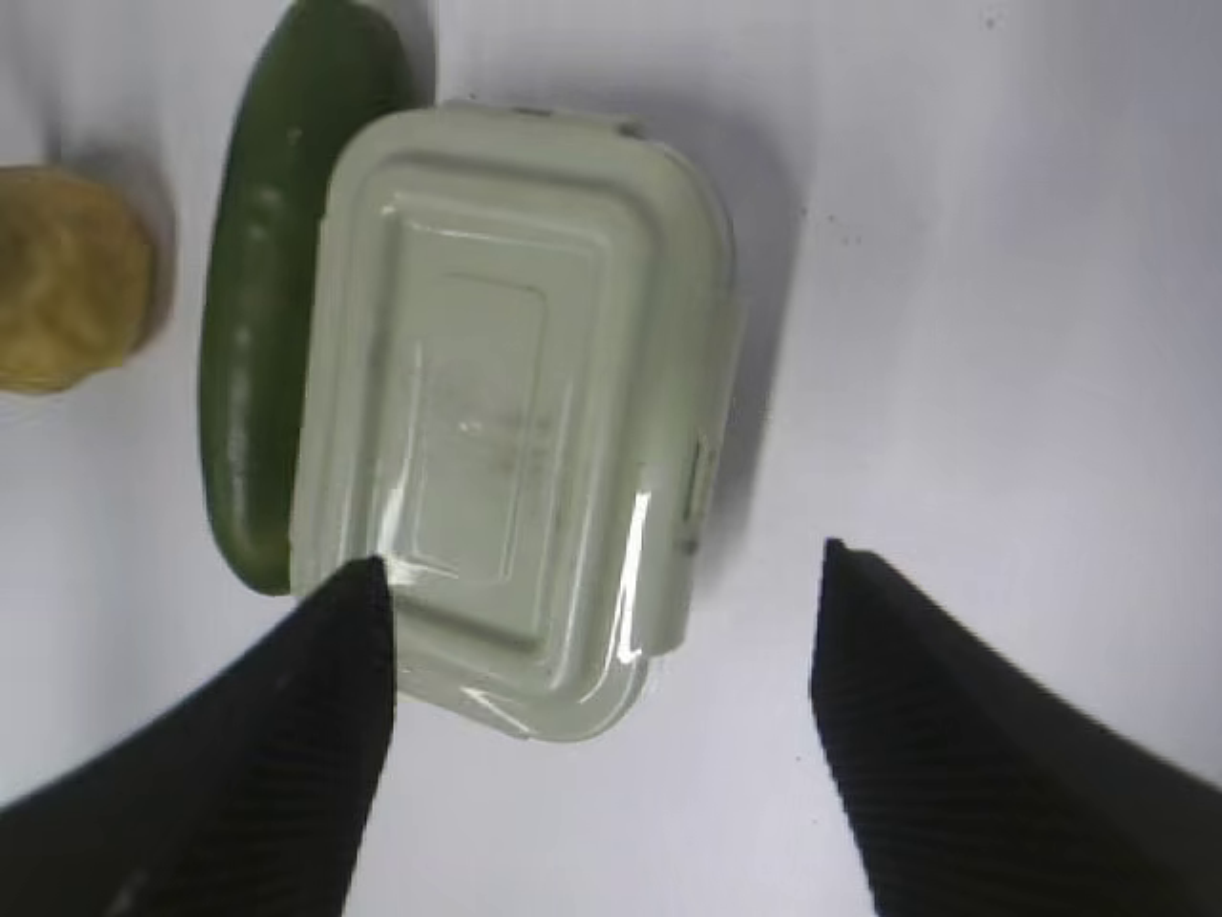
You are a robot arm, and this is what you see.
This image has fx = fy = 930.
How wide does the lunch box near (508, 411) measure?
107 millimetres

At what distance from the camera does the cucumber appear?
Estimated at 259 millimetres.

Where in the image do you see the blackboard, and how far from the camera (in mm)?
I'd need a view that shows the blackboard, and this one doesn't.

